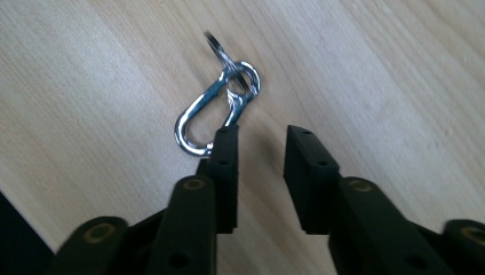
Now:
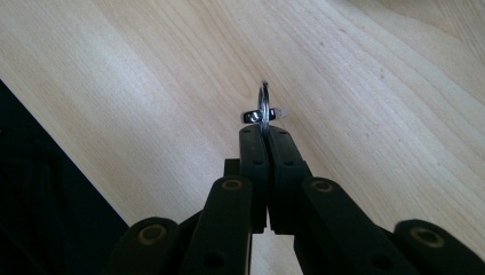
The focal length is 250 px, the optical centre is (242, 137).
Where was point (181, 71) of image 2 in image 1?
[159, 36]
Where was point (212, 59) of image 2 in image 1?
[208, 19]
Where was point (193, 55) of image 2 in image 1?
[180, 12]
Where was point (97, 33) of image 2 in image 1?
out of view
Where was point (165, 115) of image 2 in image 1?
[132, 101]
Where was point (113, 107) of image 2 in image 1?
[51, 86]
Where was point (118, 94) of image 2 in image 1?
[59, 66]
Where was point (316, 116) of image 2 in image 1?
[359, 113]
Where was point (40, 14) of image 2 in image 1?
out of view
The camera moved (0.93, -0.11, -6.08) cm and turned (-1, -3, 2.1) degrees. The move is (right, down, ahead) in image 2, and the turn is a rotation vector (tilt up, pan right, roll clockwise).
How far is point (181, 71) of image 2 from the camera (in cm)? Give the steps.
Same point in image 1: (159, 36)
Lens distortion: small
Corrected for the turn = (159, 36) rotated by (1, 3, -2.1) degrees = (169, 35)
Parallax in y = 35 - 71 = -36 px
Pixels from centre = 35 - 137 = -102 px
Depth = (focal length * move down - pixels from centre * move ahead) / parallax = (250 * (-0.11) - (-102) * (-6.08)) / (-36) = (-27.5 - 620.16) / (-36) = -647.66 / (-36) = 18.0 cm
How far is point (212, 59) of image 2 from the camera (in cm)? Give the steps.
Same point in image 1: (208, 19)
Lens distortion: small
Corrected for the turn = (208, 19) rotated by (1, 3, -2.1) degrees = (217, 15)
Parallax in y = 15 - 59 = -44 px
Pixels from centre = 15 - 137 = -122 px
Depth = (focal length * move down - pixels from centre * move ahead) / parallax = (250 * (-0.11) - (-122) * (-6.08)) / (-44) = (-27.5 - 741.76) / (-44) = -769.26 / (-44) = 17.5 cm
